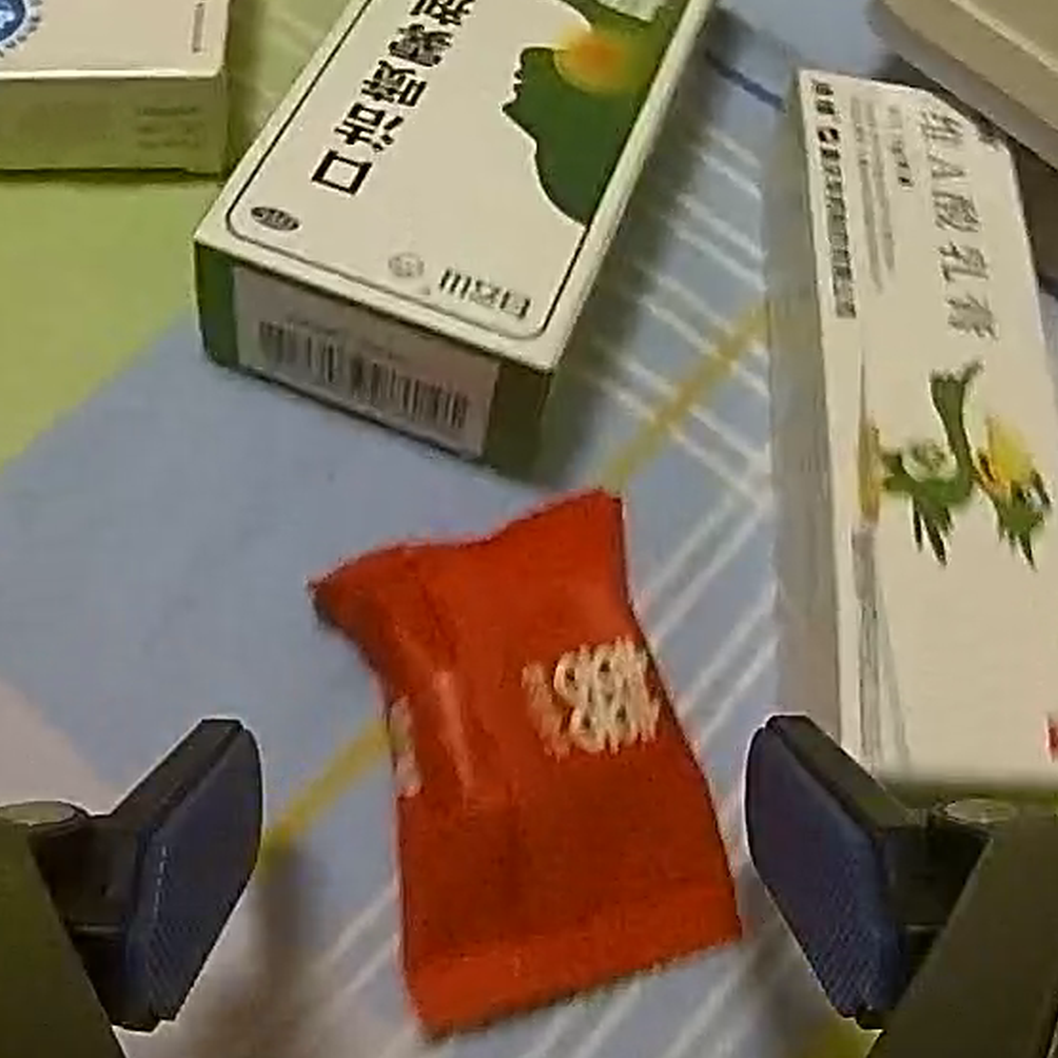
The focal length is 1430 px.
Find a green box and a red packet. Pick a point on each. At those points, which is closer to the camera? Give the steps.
Green box: pixel (470, 153), depth ≈ 21.4 cm
Red packet: pixel (537, 765), depth ≈ 17.9 cm
Compare the depths: 17.9 < 21.4
Answer: red packet
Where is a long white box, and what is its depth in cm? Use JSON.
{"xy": [939, 421], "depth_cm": 20.2}
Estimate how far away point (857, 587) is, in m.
0.19
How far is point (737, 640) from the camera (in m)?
0.21
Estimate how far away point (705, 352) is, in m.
0.23
